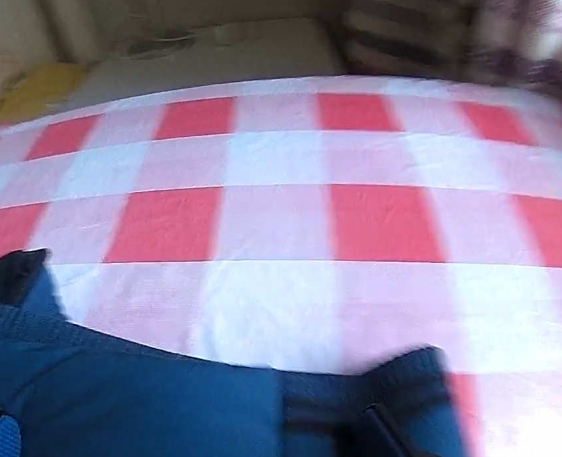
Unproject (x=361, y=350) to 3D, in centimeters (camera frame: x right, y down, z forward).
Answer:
(3.3, 4.6, 15.5)

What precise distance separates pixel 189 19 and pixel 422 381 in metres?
0.981

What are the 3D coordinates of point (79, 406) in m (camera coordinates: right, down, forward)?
(-0.060, 0.053, 0.104)

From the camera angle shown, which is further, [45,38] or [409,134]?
[45,38]

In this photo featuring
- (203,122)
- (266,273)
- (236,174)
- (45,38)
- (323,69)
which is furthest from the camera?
(45,38)

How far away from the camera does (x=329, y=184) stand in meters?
0.225

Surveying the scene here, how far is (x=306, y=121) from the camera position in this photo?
273 mm

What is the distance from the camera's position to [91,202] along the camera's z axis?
228 millimetres

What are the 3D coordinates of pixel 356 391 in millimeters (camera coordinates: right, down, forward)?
(28, 55, 133)

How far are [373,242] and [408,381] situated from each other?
3.13 inches

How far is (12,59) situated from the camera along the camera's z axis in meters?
0.844

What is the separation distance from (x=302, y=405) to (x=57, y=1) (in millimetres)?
1029

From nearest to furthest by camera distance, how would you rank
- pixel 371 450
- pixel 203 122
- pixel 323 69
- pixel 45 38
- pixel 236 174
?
pixel 371 450 → pixel 236 174 → pixel 203 122 → pixel 323 69 → pixel 45 38

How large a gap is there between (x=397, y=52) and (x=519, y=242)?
548 millimetres

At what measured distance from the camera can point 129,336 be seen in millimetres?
161

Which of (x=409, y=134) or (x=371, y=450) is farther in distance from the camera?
(x=409, y=134)

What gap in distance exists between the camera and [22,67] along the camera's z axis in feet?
2.834

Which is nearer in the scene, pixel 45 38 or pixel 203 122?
pixel 203 122

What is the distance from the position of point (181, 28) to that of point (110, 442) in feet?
3.269

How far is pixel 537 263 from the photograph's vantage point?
0.603ft

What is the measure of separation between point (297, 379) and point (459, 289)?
0.089m

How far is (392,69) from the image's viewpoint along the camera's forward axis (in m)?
0.660

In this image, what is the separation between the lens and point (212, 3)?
34.31 inches
